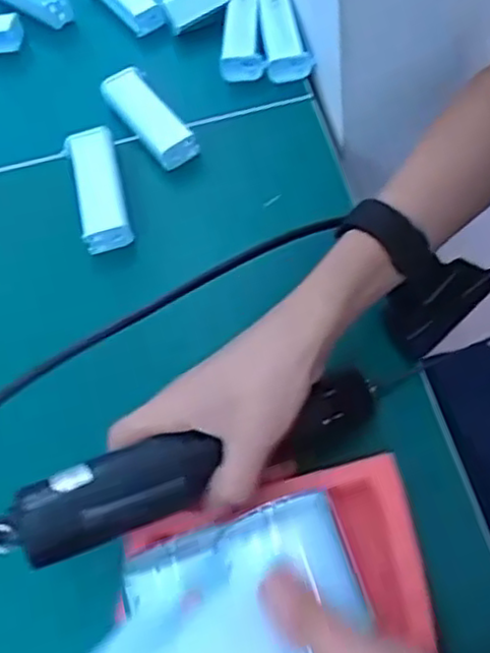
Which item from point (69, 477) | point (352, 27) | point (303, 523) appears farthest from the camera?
point (352, 27)

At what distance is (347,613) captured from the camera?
0.942 feet

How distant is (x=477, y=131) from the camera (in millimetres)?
390

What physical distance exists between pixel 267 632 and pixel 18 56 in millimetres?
584

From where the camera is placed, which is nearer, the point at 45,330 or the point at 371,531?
the point at 371,531

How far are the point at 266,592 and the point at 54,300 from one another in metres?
0.371

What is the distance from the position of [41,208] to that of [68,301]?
3.26 inches

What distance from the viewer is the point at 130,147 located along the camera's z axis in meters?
0.563

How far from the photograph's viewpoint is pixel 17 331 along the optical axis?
0.585m

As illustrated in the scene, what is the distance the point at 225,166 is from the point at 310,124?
0.275 feet

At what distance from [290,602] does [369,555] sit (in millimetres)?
110

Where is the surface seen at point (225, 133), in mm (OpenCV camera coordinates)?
(-17, -168, 563)

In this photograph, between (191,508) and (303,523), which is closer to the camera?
(303,523)

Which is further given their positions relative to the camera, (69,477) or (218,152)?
(218,152)

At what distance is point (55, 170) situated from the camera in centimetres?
56.4

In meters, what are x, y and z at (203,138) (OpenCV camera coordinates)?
(-0.036, -0.163, 0.564)

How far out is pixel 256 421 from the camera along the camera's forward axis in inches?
14.15

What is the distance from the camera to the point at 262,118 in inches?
22.13

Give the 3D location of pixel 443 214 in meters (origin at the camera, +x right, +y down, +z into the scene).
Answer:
(0.122, -0.069, 0.399)

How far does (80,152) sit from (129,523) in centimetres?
29.9

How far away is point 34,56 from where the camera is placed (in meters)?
0.647

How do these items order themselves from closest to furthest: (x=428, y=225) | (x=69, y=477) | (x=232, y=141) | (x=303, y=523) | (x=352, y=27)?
(x=303, y=523) → (x=69, y=477) → (x=428, y=225) → (x=352, y=27) → (x=232, y=141)

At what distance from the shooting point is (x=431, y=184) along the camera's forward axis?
395mm
